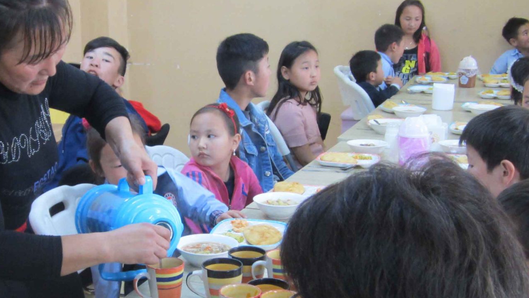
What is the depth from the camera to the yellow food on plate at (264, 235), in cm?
212.9
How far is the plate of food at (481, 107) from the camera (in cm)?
459.0
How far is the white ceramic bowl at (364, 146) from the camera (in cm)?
363.7
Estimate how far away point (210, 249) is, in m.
2.080
